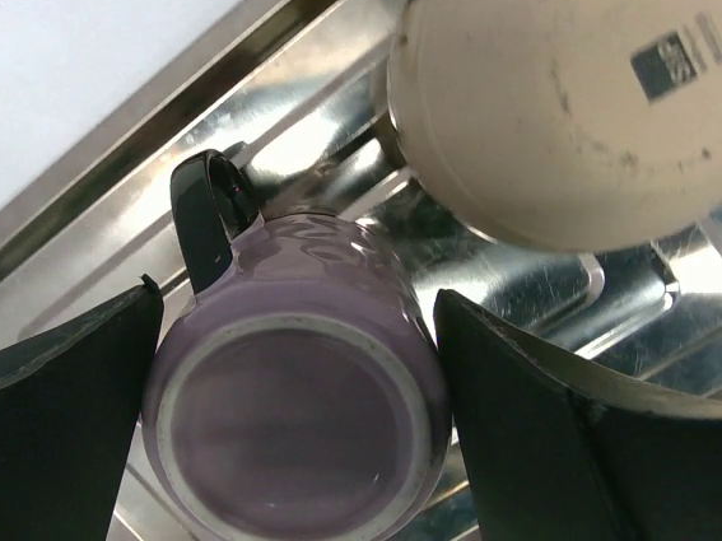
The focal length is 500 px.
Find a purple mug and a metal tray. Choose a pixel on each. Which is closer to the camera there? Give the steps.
Purple mug: at (296, 414), depth ≈ 11.1 cm
Metal tray: at (282, 88), depth ≈ 18.9 cm
Depths: 11.1 < 18.9
Answer: purple mug
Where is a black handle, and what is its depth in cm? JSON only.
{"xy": [214, 204], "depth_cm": 13.4}
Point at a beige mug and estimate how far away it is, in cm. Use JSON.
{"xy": [557, 66], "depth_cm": 10.0}
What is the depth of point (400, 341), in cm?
10.7
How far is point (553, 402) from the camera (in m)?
0.074
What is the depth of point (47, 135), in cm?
19.9
